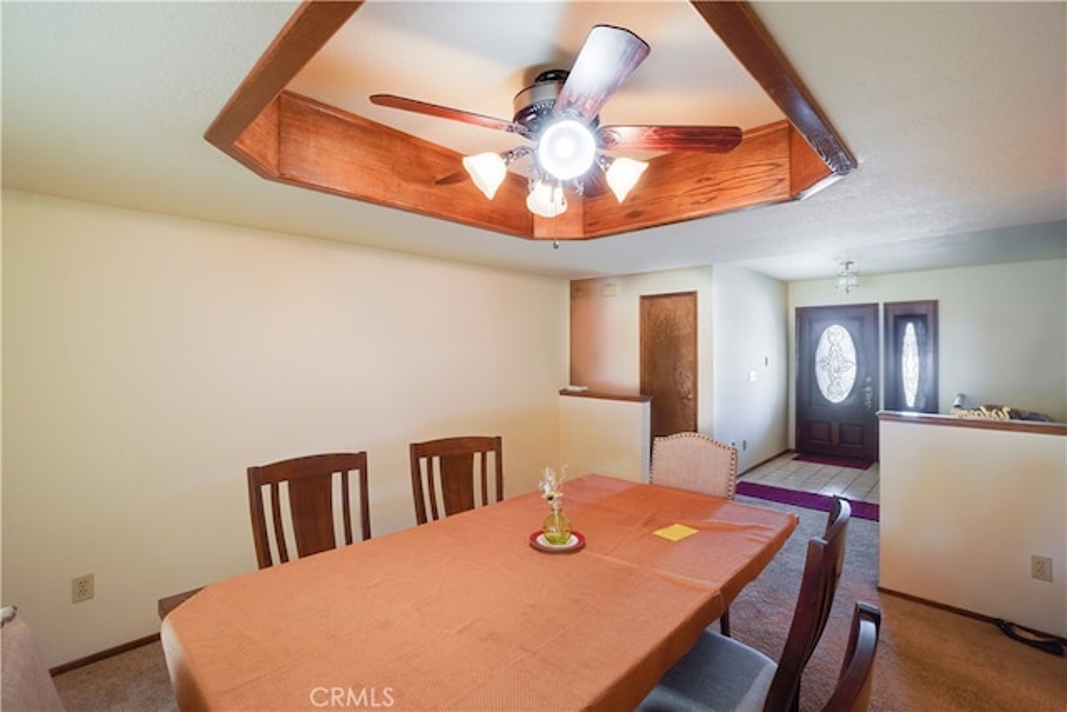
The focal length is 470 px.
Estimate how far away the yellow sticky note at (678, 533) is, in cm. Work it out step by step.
Edge pixels: (653, 532), (696, 529)
Actual size ≈ 16.3 cm
Size in the image = √((696 - 653)² + (532 - 529)²) = 43 px
Depth = focal length × actual size / size in the image = 470 × 16.3 / 43 = 178.2 cm
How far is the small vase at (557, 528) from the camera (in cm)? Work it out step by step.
Edge pixels: (557, 505), (557, 546)
Actual size ≈ 14.7 cm
Size in the image = 546 - 505 = 41 px
Depth = focal length × actual size / size in the image = 470 × 14.7 / 41 = 168.5 cm
